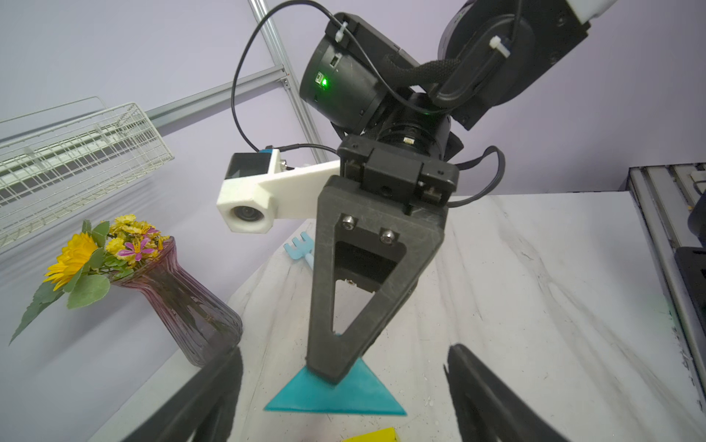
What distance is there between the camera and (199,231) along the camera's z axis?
0.575m

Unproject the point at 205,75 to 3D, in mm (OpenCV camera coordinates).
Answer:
(-329, -310, 577)

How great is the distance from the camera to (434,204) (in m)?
0.132

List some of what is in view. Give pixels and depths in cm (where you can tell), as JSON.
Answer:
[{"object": "teal triangle", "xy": [344, 397], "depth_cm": 10.3}, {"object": "yellow block", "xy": [376, 436]}]

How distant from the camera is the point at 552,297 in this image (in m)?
0.332

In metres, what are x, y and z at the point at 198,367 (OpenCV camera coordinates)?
(-0.276, 0.260, 0.460)

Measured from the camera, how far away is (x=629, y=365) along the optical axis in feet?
0.826

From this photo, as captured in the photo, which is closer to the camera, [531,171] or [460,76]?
[460,76]

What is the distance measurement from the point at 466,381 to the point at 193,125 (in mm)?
666

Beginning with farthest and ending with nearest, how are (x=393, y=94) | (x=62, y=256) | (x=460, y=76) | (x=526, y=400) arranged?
1. (x=62, y=256)
2. (x=526, y=400)
3. (x=393, y=94)
4. (x=460, y=76)

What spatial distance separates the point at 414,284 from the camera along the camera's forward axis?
11.7cm

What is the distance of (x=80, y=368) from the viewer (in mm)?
432

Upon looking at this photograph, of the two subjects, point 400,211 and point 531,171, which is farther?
point 531,171

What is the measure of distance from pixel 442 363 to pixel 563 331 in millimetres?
146

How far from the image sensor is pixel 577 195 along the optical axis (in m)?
0.462

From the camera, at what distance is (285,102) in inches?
29.70

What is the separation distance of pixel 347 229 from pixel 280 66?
2.437 ft

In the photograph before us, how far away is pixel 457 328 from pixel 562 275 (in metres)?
0.166
